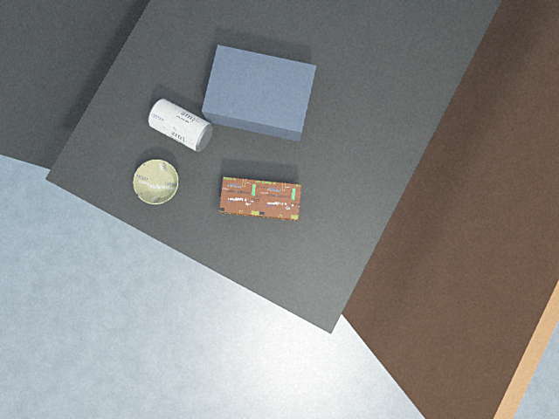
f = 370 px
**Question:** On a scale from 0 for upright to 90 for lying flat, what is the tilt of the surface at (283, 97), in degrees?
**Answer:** 90

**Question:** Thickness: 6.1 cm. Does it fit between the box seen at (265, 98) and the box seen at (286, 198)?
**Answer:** Yes.

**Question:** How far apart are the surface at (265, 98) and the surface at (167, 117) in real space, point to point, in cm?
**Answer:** 20.7

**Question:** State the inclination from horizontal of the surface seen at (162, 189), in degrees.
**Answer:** 0

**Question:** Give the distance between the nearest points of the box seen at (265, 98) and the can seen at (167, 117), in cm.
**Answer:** 0.7

